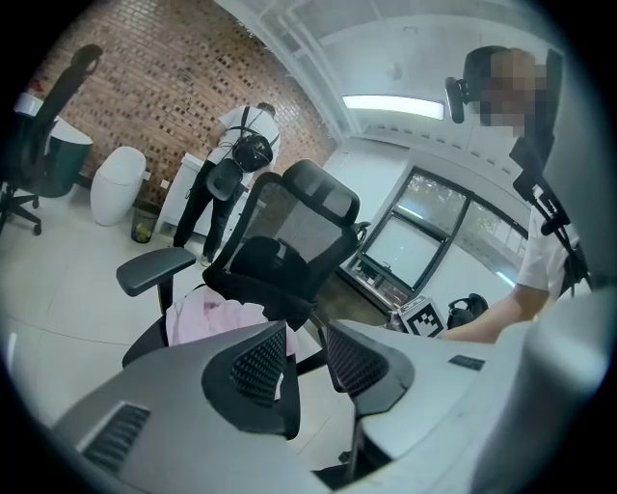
estimated 3D distance, the point at (x=345, y=162) to the point at (x=404, y=130) (m): 1.07
measured depth of the point at (x=265, y=200) (m): 0.56
the point at (x=343, y=178) range from camera (m): 2.18
